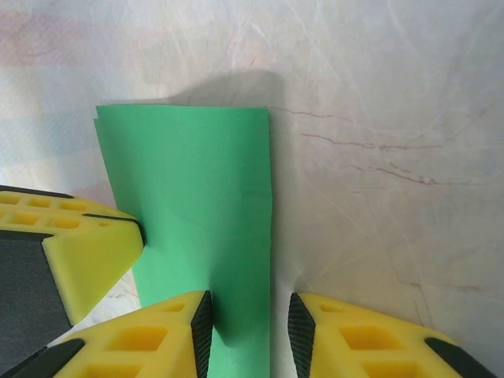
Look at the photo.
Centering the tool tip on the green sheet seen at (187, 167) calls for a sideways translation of 0.021 metres to the left.
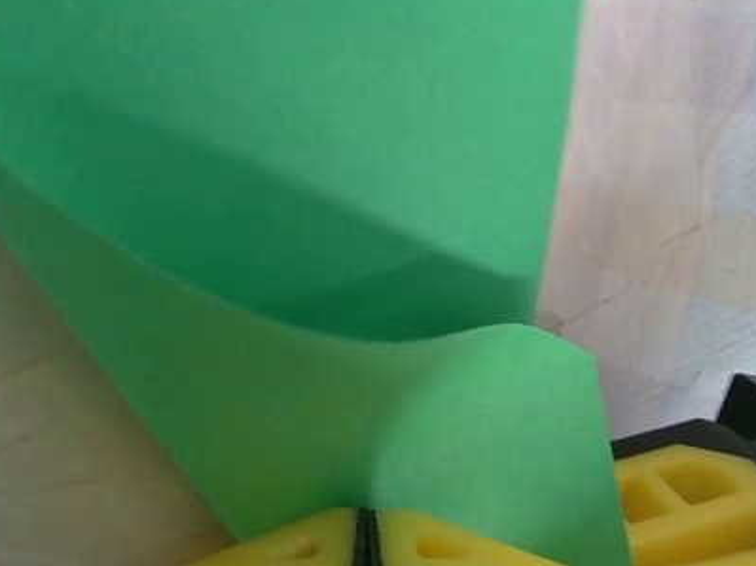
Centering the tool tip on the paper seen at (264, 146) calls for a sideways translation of 0.010 metres to the left.
